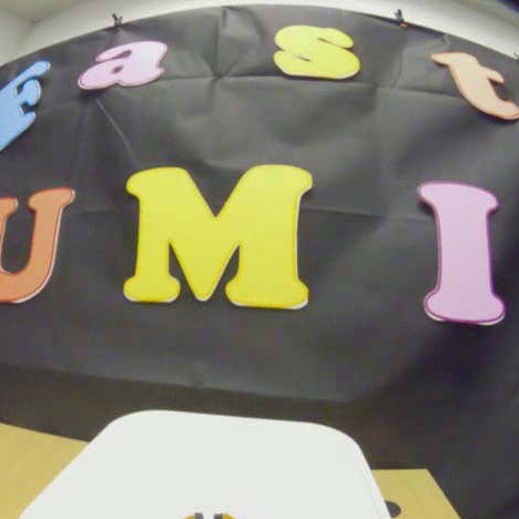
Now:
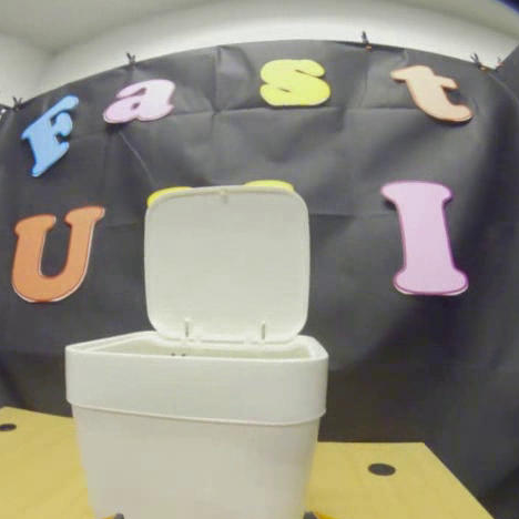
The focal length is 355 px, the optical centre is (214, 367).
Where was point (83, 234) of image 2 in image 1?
[49, 222]
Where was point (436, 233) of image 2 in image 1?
[477, 249]
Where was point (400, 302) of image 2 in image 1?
[429, 327]
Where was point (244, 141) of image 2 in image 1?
[251, 114]
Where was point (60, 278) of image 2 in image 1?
[24, 275]
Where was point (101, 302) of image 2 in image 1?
[71, 304]
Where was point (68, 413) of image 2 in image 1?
[44, 430]
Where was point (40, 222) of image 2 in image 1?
[0, 206]
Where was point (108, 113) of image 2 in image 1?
[83, 78]
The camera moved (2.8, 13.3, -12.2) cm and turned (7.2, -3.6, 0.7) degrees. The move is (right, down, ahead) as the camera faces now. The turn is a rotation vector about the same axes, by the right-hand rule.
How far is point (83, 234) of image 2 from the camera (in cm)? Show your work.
Match in image 1: (49, 222)
Lens distortion: too large to triangulate
Depth by eye ≈ 84.5 cm
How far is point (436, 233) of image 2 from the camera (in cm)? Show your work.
Match in image 1: (477, 249)
Lens distortion: too large to triangulate
Depth by eye ≈ 59.3 cm
